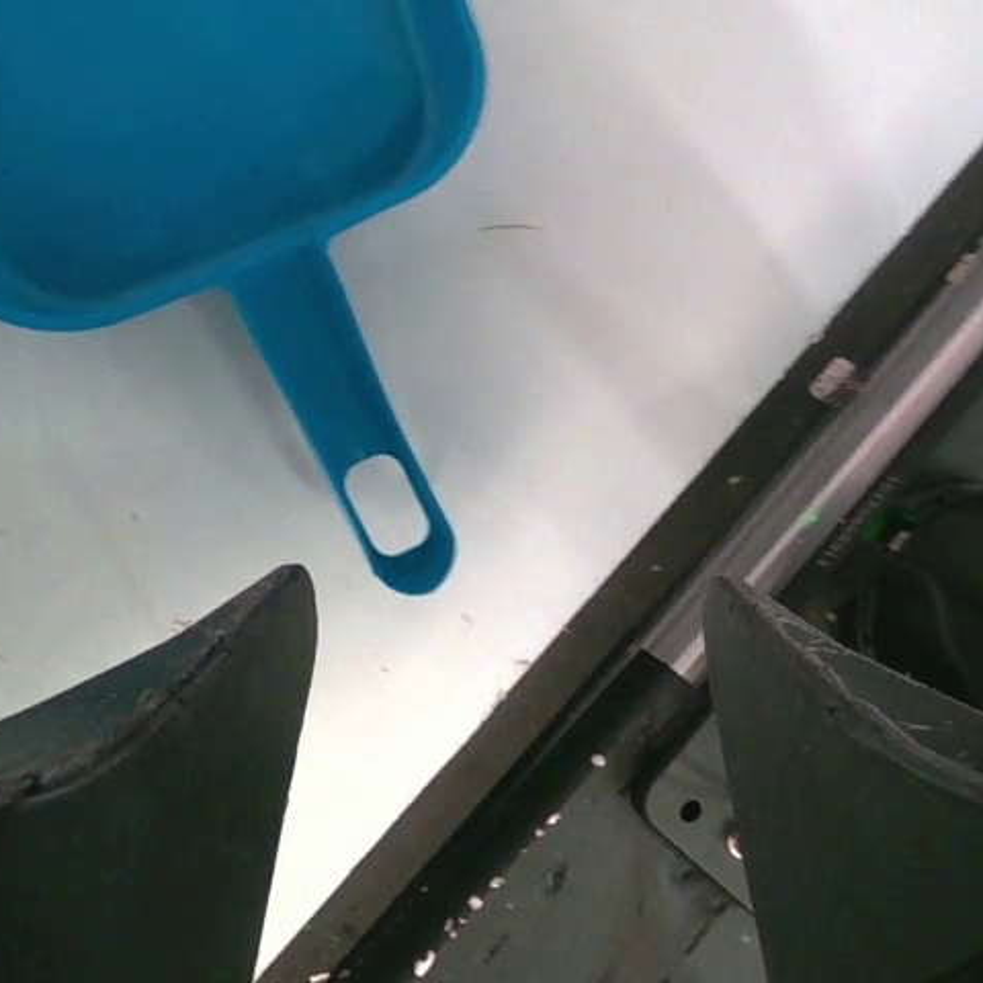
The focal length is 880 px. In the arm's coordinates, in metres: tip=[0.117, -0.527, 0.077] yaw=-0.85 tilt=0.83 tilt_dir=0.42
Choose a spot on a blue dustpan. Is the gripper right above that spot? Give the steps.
Blue dustpan: at (121, 154)
Going straight down, the gripper lands at: (451, 563)
Error right in the picture ≈ -0.063 m
Error up in the picture ≈ 0.085 m
Picture right, in the arm's axes = (cos(yaw), sin(yaw)) = (cos(-0.85), sin(-0.85)) = (0.660, -0.751)
Picture up, in the arm's axes = (-sin(yaw), cos(yaw)) = (0.751, 0.660)
Move = error right × picture right + error up × picture up = -0.063 × (0.660, -0.751) + 0.085 × (0.751, 0.660) = (0.022, 0.103) m
New position = tip + move = (0.117, -0.527) + (0.022, 0.103) = (0.139, -0.424) m
Length of the move = √(0.022² + 0.103²) = 0.105 m
Lined up (within 0.02 m)? 0.105 ≥ 0.02, so no
